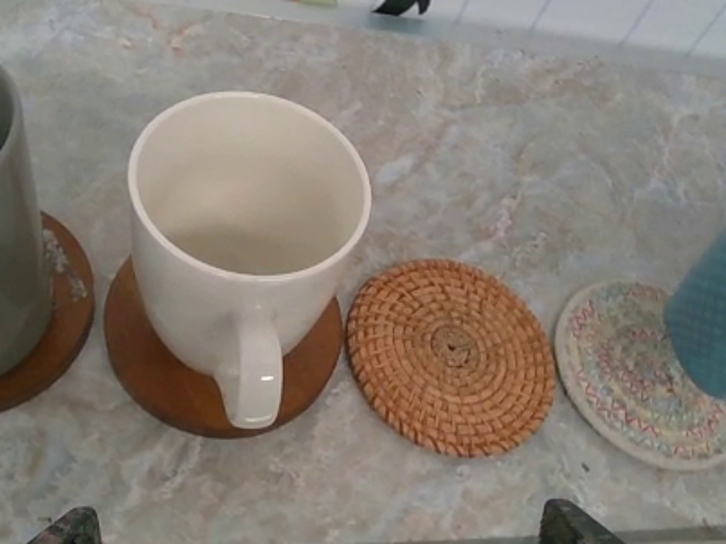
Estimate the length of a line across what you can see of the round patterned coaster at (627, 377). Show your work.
Real size ≈ 10.7 cm
Edge pixels: (576, 292), (709, 467)
Apparent size = √((709 − 576)² + (467 − 292)²) = 220 px
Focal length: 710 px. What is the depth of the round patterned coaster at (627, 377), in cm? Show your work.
Depth = focal length × real size ÷ apparent size = 710 × 10.7 ÷ 220 = 34.5 cm
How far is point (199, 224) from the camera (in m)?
0.289
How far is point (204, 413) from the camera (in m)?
0.299
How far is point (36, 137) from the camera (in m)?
0.373
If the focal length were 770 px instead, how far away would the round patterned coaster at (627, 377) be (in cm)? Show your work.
Depth = focal length × real size ÷ apparent size = 770 × 10.7 ÷ 220 = 37.5 cm
